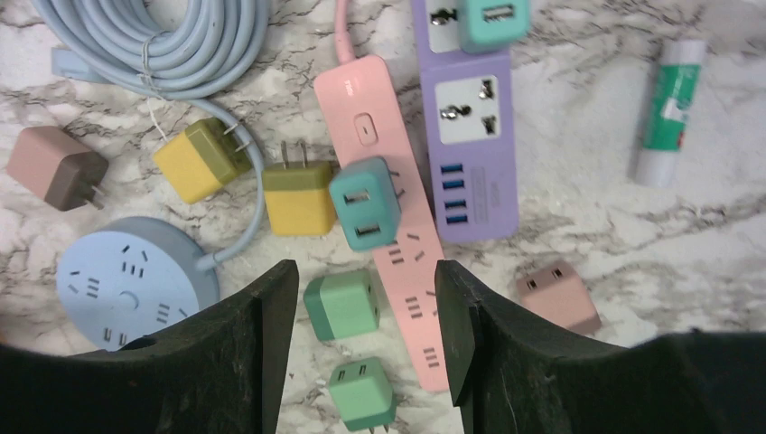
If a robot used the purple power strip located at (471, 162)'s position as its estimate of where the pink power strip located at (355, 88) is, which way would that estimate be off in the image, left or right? right
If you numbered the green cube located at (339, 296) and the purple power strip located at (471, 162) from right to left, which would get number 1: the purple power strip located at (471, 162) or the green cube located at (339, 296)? the purple power strip
